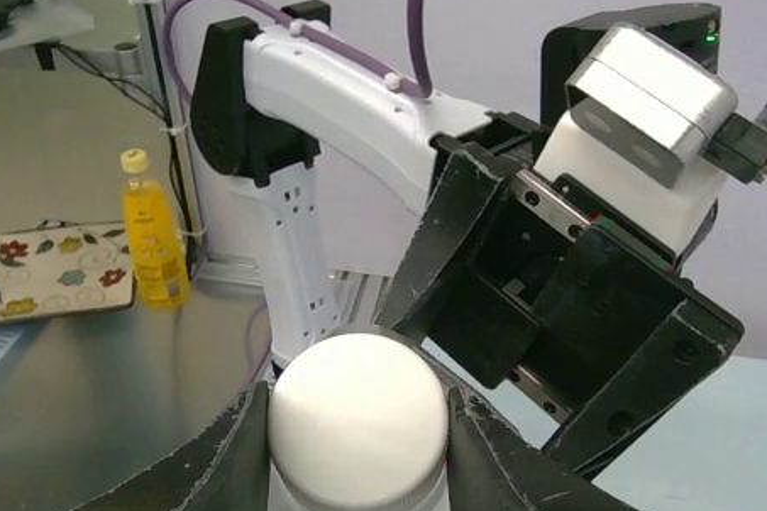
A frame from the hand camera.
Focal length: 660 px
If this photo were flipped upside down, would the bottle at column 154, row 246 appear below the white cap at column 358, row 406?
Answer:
yes
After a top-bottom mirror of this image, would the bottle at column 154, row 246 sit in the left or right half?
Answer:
left
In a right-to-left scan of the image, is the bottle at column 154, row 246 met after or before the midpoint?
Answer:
after
